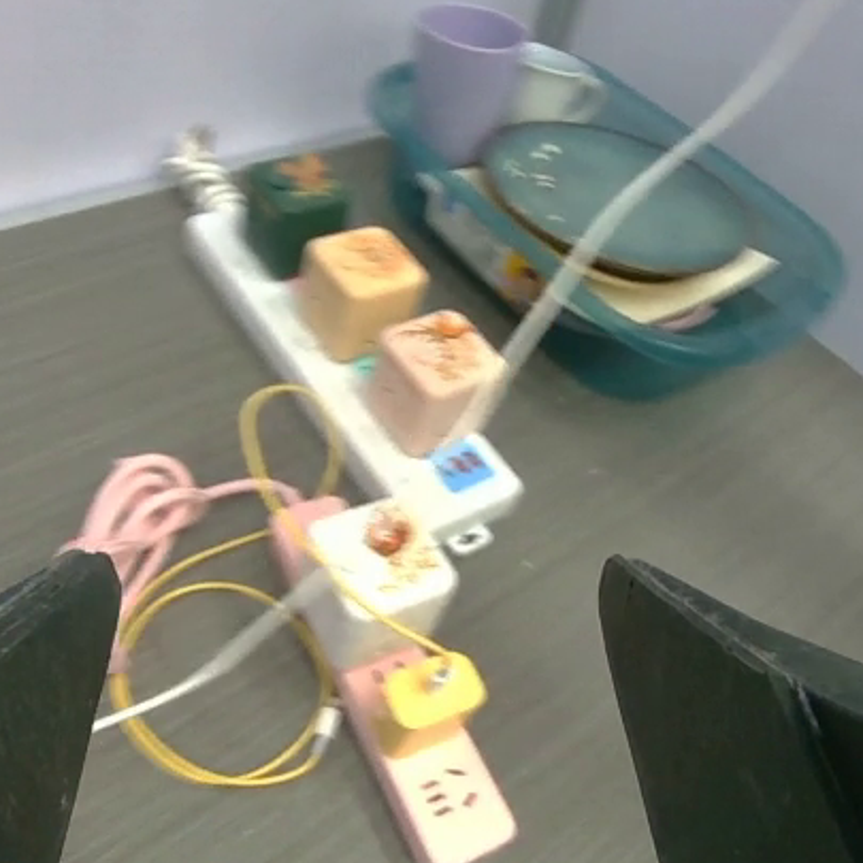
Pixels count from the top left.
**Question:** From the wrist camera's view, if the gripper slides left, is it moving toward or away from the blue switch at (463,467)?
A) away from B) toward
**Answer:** A

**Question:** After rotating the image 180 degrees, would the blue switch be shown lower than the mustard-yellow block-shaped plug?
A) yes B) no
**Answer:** A

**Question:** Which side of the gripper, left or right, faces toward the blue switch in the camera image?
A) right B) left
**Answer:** A

